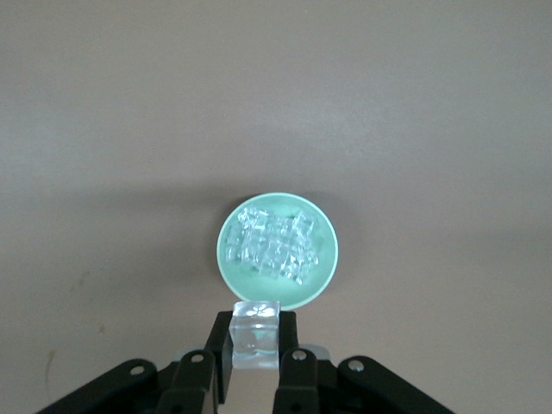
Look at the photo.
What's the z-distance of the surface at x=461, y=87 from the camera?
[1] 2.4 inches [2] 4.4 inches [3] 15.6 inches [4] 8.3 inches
[3]
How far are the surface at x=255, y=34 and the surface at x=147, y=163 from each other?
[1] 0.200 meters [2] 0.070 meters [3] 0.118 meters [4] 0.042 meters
[1]
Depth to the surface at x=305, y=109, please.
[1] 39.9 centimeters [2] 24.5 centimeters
[1]
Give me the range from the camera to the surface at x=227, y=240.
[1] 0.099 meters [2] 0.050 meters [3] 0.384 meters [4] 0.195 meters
[3]
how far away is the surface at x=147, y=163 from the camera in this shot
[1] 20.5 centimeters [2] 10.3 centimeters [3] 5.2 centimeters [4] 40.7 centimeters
[4]
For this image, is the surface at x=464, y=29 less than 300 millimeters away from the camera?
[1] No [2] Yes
[1]
